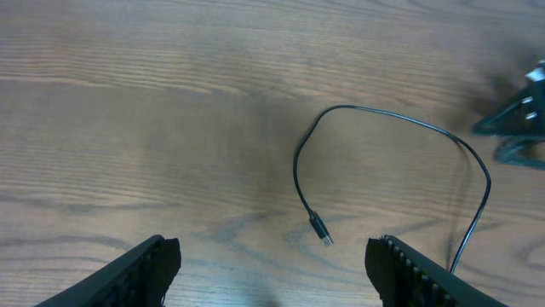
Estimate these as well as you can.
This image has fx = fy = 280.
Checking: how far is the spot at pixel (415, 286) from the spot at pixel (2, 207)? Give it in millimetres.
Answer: 503 mm
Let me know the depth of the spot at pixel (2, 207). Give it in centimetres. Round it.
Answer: 37 cm
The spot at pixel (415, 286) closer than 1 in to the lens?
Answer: no
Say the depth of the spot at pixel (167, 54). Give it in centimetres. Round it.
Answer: 47 cm
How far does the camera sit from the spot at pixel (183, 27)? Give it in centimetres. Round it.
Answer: 50 cm
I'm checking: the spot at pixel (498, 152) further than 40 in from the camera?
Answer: no
